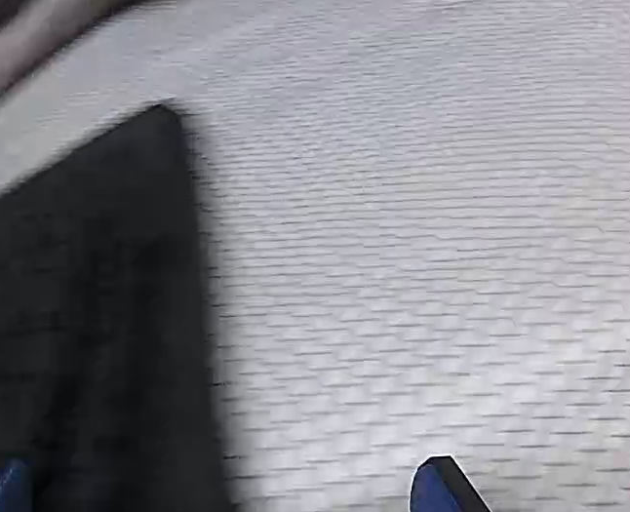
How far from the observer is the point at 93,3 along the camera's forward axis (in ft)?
2.10

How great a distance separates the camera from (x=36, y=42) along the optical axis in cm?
63.7

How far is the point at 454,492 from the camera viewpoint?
0.343 ft

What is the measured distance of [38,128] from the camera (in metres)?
0.50
